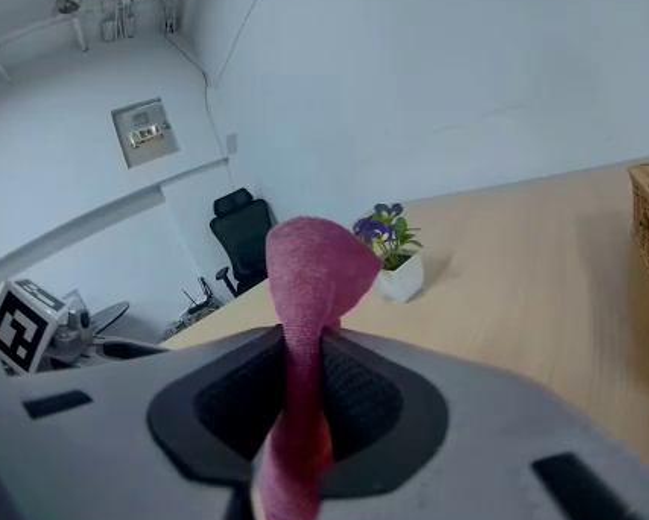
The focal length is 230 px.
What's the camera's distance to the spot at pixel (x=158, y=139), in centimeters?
roughly 159.5 cm
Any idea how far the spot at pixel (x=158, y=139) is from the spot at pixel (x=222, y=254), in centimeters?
roughly 128.5 cm
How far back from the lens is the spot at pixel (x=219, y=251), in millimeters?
roughly 2074 mm
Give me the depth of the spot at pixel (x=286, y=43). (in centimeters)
roughly 88.6 cm
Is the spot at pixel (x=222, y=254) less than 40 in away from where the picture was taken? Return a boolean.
false
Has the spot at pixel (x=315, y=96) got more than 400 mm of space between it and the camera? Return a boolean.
true
